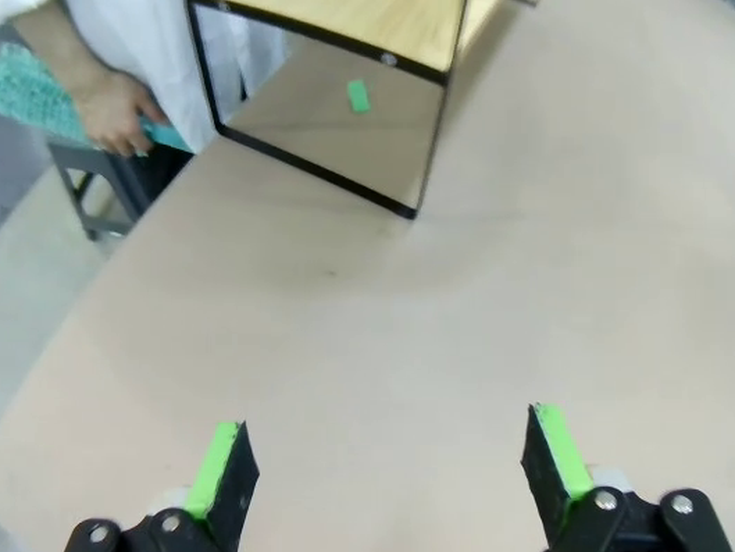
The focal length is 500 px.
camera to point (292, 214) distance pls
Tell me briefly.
The distance from the camera to point (292, 214) is 41.6 cm.
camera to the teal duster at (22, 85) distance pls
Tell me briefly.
The distance from the camera to the teal duster at (22, 85) is 51.6 cm.
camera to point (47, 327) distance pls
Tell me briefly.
The distance from the camera to point (47, 327) is 124.5 cm.
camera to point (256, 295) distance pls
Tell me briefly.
The distance from the camera to point (256, 295) is 38.3 cm.
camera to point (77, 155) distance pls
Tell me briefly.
The distance from the camera to point (77, 155) is 104.7 cm.
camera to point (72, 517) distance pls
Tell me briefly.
The distance from the camera to point (72, 517) is 29.5 cm.
